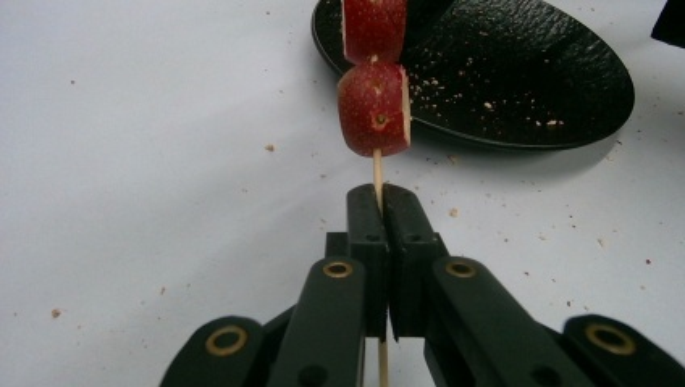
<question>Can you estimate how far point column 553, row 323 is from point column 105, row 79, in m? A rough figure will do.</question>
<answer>0.26</answer>
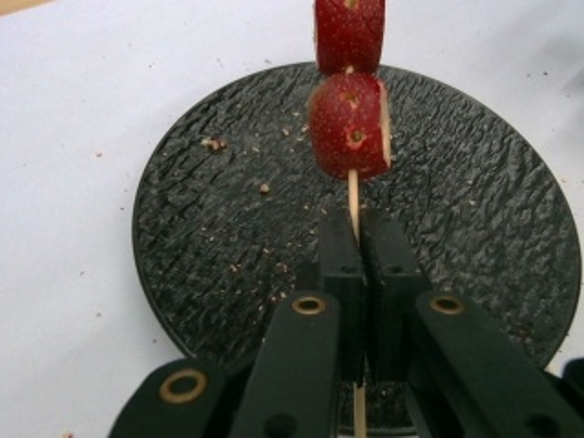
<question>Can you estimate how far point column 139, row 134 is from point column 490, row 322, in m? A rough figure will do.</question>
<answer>0.22</answer>
